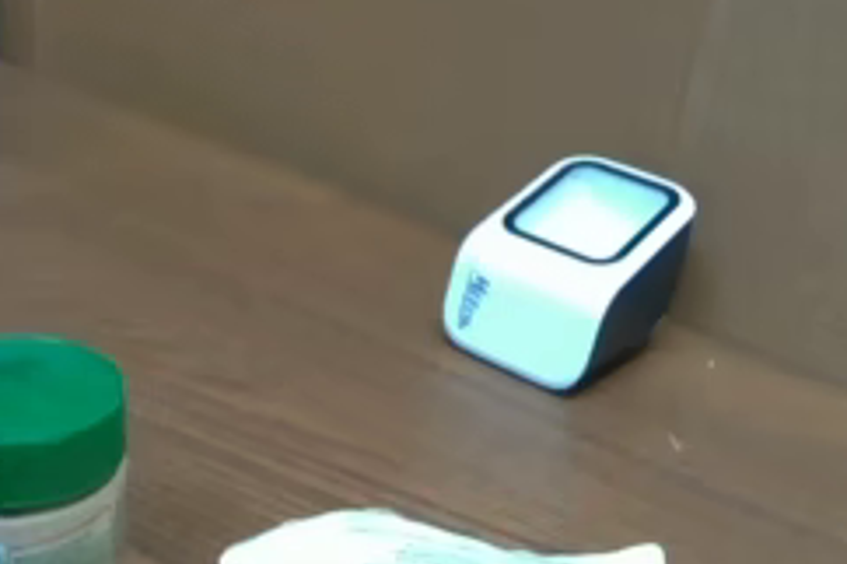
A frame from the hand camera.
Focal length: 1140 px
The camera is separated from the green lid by 12.9 inches.
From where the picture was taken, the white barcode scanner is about 22.6 inches away.
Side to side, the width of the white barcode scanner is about 4.3 inches.
